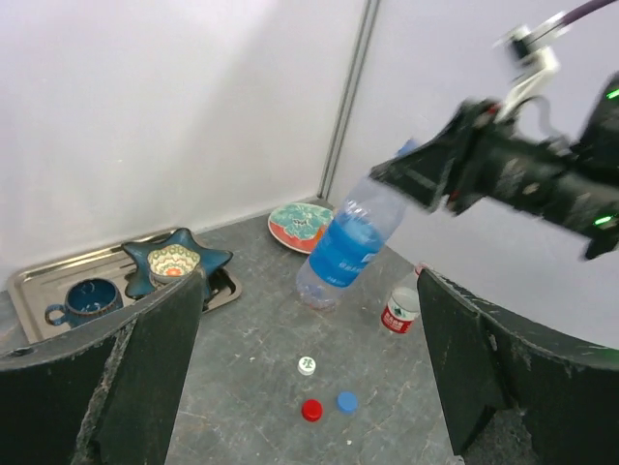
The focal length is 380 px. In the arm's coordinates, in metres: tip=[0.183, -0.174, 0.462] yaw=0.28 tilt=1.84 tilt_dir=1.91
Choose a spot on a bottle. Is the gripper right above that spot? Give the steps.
Bottle: pixel (370, 213)
Where the gripper would land: below the picture
Gap right in the picture ≈ 0.079 m
Gap up in the picture ≈ 0.225 m
Picture right, in the arm's axes = (cos(yaw), sin(yaw)) = (cos(0.28), sin(0.28)) = (0.961, 0.276)
Picture up, in the arm's axes = (-sin(yaw), cos(yaw)) = (-0.276, 0.961)
Move = gap right × picture right + gap up × picture up = 0.079 × (0.961, 0.276) + 0.225 × (-0.276, 0.961) = (0.014, 0.238) m
Target = tip + move = (0.183, -0.174) + (0.014, 0.238) = (0.197, 0.064) m
Distance to move = √(0.014² + 0.238²) = 0.238 m
Lined up (within 0.02 m)? 0.238 ≥ 0.02, so no
